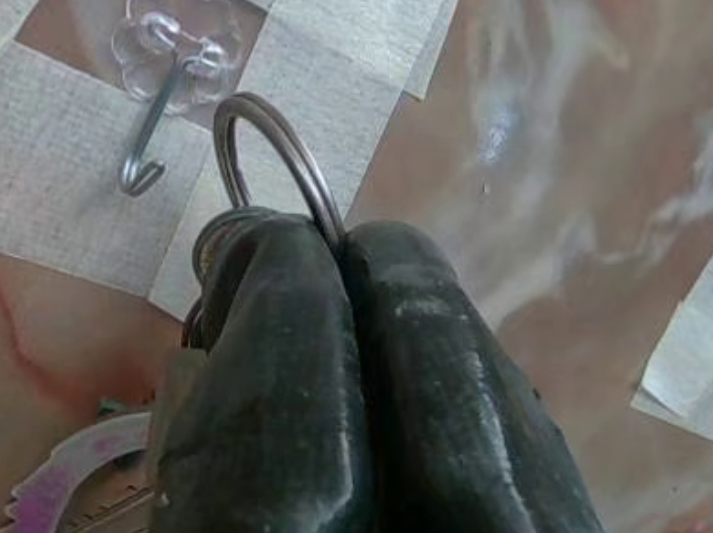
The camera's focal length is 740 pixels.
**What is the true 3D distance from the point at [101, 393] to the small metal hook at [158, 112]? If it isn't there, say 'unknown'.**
around 2.2 inches

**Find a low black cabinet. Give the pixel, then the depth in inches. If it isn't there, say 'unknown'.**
unknown

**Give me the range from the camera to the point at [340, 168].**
around 5.9 inches

